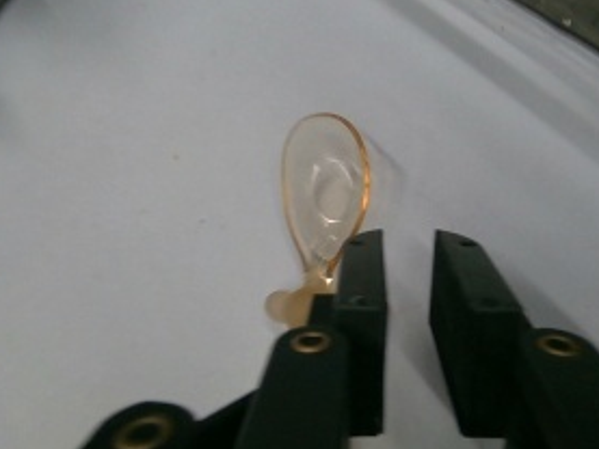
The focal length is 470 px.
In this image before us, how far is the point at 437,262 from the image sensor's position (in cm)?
9.5

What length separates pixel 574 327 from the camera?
108 mm

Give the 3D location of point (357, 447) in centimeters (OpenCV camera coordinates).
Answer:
(1.4, 5.5, 11.2)

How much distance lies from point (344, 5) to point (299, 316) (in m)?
0.121

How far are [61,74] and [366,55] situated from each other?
0.417 ft

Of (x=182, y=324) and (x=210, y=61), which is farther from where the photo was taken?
(x=210, y=61)

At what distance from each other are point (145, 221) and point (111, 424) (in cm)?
10.7

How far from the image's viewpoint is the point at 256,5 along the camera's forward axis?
193mm

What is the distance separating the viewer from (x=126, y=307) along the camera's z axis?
149 millimetres

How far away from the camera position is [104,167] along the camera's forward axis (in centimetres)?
17.7

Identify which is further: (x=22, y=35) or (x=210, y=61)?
(x=22, y=35)

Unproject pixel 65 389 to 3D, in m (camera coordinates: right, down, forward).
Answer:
(-0.066, 0.048, 0.143)

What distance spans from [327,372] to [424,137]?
0.330 ft

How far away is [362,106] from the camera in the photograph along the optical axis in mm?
156

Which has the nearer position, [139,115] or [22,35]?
[139,115]

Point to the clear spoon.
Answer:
[327, 195]

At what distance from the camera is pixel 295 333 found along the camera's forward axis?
7.2cm

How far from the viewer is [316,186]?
0.148 metres
